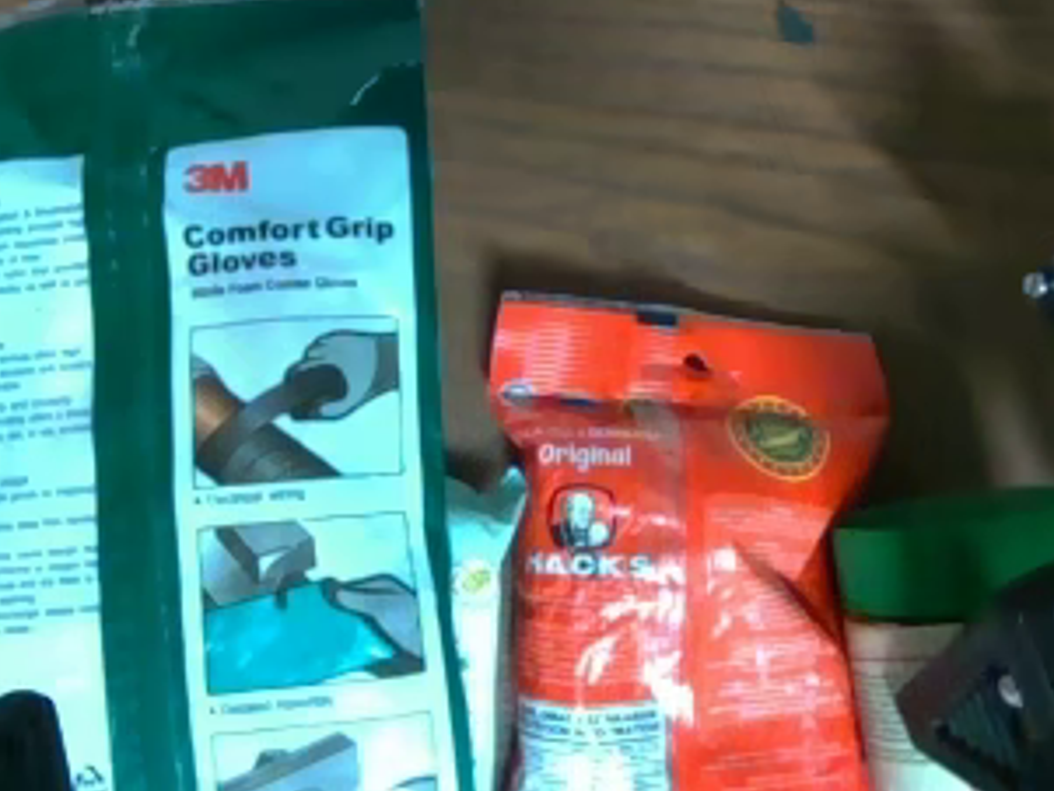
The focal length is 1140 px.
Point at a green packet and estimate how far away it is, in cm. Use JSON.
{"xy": [176, 446], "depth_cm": 26.9}
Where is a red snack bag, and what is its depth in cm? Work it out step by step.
Position in the image: (691, 421)
Opposite edges: (521, 606), (836, 604)
Span in the image = sqrt((836 - 521)^2 + (606 - 604)^2) = 315 px
Actual span: about 8.5 cm
Depth = focal length * actual span / span in the image = 1140 * 8.5 / 315 = 30.8 cm
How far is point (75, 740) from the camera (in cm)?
26.5
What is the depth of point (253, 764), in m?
0.262
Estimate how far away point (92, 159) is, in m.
0.282
